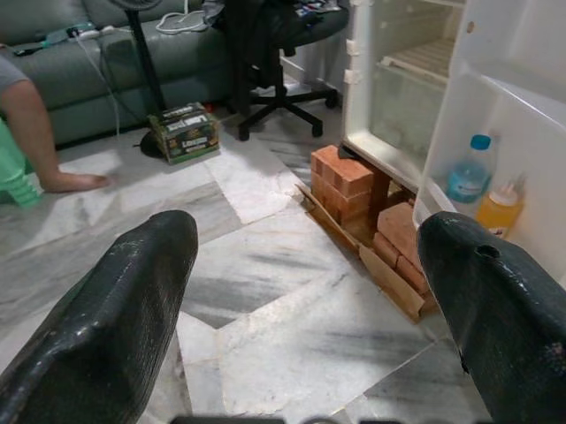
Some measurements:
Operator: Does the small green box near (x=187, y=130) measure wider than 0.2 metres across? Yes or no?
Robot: yes
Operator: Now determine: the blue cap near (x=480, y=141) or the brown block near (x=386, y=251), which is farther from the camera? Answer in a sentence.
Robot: Of the blue cap near (x=480, y=141) and the brown block near (x=386, y=251), the one with the larger depth is the brown block.
